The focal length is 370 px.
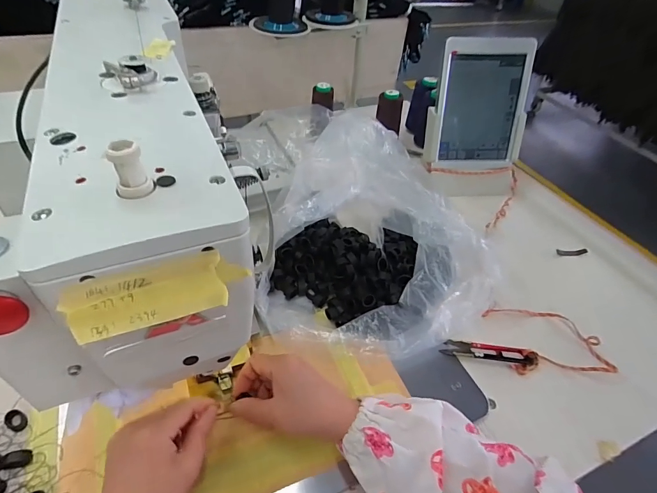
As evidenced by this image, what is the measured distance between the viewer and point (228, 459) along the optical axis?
34.4 cm

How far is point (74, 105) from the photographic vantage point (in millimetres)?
288

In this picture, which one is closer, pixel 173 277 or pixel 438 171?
pixel 173 277

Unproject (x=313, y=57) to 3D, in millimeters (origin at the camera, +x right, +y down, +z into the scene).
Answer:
(-42, -500, 993)

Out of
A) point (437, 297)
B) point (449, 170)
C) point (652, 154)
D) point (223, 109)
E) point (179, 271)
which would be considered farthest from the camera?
point (652, 154)

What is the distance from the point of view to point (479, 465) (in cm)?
29.6

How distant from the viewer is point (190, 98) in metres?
0.314

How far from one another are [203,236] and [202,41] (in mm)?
920

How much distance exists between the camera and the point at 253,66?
1000mm

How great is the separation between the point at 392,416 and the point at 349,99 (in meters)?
0.917

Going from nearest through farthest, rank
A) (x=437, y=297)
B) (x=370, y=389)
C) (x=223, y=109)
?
1. (x=370, y=389)
2. (x=437, y=297)
3. (x=223, y=109)

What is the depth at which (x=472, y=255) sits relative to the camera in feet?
1.505

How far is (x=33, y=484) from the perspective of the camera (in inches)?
12.58

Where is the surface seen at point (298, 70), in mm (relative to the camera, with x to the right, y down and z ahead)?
(-83, -478, 1017)

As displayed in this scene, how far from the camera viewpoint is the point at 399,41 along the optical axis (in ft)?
3.578

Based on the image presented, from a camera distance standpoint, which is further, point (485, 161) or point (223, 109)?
point (223, 109)

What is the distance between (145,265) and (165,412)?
18.1 centimetres

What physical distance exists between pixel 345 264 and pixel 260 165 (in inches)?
10.35

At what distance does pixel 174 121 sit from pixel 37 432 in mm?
319

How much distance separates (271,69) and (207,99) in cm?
68.1

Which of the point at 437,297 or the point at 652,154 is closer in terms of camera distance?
the point at 437,297

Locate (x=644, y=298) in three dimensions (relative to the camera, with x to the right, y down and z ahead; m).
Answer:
(0.458, 0.075, 0.550)

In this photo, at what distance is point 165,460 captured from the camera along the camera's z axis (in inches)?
11.40
